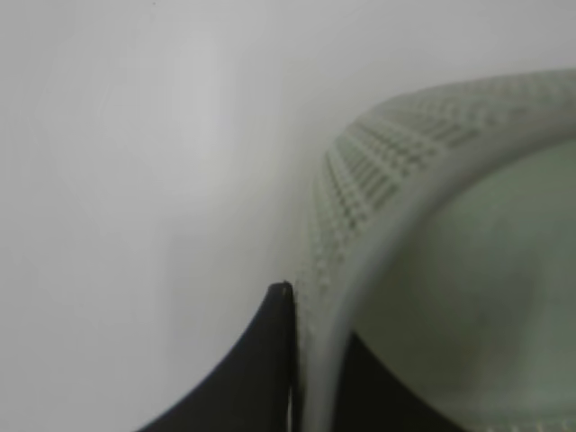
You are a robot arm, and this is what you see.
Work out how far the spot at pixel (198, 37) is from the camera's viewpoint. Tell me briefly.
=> 17.6 cm, roughly.
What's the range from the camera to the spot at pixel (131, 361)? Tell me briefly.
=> The camera is 21.0 cm from the spot at pixel (131, 361).
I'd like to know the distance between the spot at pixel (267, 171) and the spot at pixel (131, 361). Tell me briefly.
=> Best guess: 11.1 cm.
